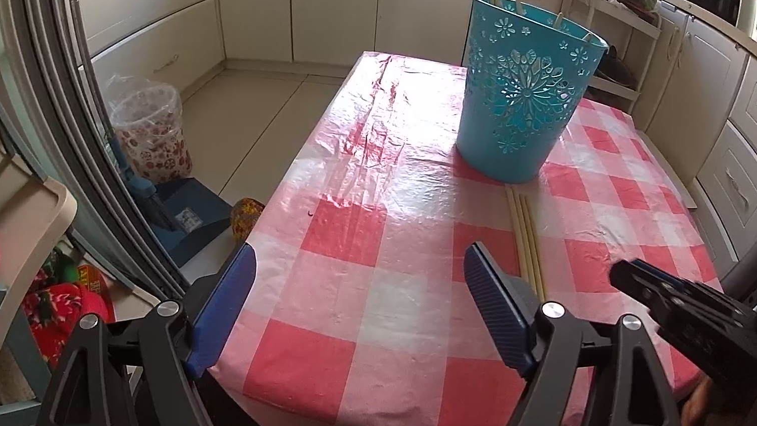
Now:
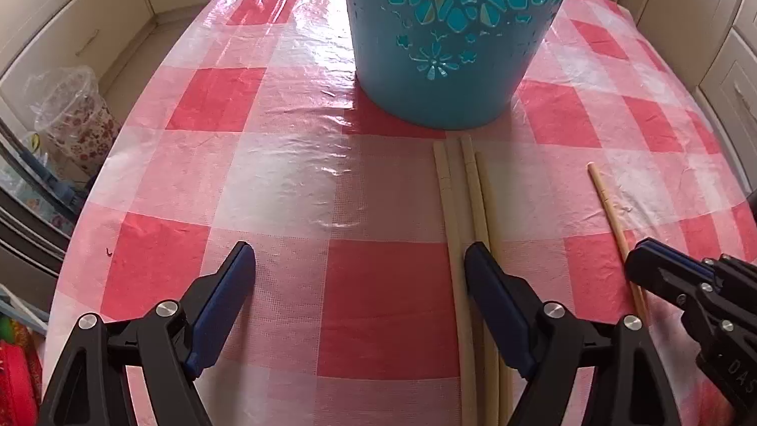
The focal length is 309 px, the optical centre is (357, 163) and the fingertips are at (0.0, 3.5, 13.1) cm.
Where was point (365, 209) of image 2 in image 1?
[469, 212]
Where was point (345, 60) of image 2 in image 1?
[449, 137]
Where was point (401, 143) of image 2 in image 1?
[483, 185]
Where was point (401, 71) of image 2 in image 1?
[489, 147]
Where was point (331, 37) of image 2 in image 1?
[439, 122]
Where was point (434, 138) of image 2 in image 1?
[500, 185]
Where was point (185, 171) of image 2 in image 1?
[363, 179]
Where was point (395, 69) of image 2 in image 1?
[486, 146]
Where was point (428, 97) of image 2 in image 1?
[500, 163]
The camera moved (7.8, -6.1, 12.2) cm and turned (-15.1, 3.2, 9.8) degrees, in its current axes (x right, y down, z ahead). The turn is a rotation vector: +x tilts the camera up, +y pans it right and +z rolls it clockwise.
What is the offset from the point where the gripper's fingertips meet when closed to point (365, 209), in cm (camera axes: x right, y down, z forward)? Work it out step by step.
Match in image 1: (469, 212)
Lens distortion: small
Corrected for the turn = (469, 212) rotated by (15.1, -3.2, -9.8) degrees = (450, 112)
Disparity in y = 112 - 209 = -97 px
Pixels from centre = 112 - 163 = -51 px
Depth = (focal length * move down - pixels from centre * move ahead) / disparity = (309 * (-6.1) - (-51) * 12.2) / (-97) = (-1884.9 - (-622.2)) / (-97) = -1262.7 / (-97) = 13.0 cm
Right of the camera = (x - centre x) * depth / focal length = (365 - 357) * 13.0 / 309 = 0.3 cm
Down from the camera = (y - centre y) * depth / focal length = (209 - 163) * 13.0 / 309 = 1.9 cm
From the fingertips = (right, down, depth) - fingertips = (0.3, 1.9, 13.0) - (0.0, 3.5, 13.1) = (0.3, -1.6, -0.1) cm
Between the fingers? maybe
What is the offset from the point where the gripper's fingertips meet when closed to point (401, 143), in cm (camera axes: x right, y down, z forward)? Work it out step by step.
Match in image 1: (483, 185)
Lens distortion: too large to triangulate
Estimated depth ≈ 15.5 cm
Right of the camera = (x - centre x) * depth / focal length = (401 - 357) * 15.5 / 309 = 2.2 cm
Down from the camera = (y - centre y) * depth / focal length = (143 - 163) * 15.5 / 309 = -1.0 cm
From the fingertips = (right, down, depth) - fingertips = (2.2, -1.0, 15.5) - (0.0, 3.5, 13.1) = (2.2, -4.5, 2.4) cm
Between the fingers? no
